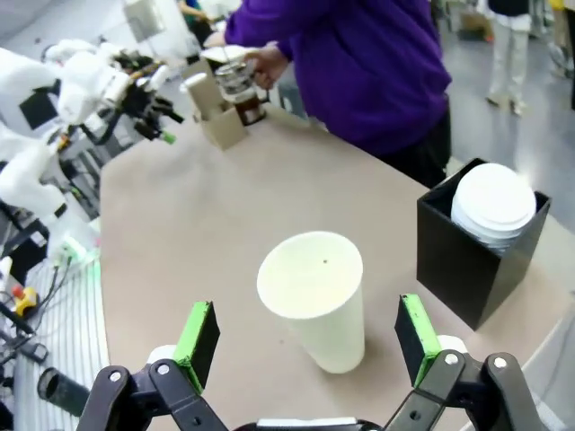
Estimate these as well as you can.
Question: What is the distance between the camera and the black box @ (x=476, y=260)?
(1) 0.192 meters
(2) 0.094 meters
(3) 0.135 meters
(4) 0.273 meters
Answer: 4

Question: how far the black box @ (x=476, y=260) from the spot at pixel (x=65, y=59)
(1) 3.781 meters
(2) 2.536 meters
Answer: 2

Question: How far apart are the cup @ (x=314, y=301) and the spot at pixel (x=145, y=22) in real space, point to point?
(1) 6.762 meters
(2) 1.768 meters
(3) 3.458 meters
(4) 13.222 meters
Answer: 1

